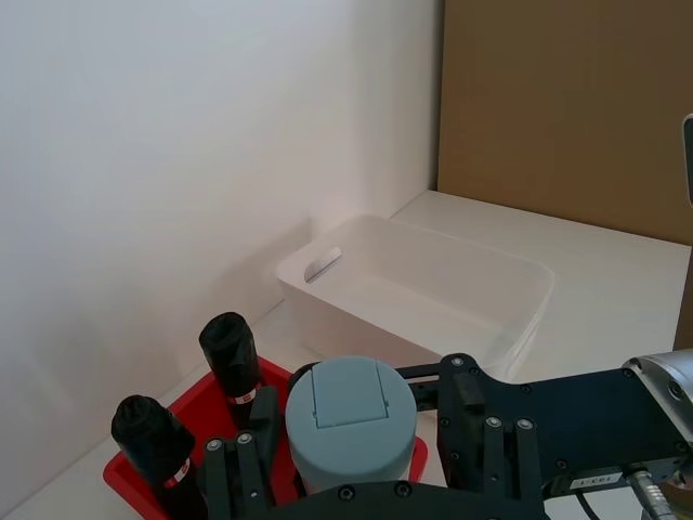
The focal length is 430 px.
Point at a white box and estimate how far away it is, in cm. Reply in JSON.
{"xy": [397, 293], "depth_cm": 65.7}
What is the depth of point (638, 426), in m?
0.18
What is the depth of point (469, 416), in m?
0.16
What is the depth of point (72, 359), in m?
0.43
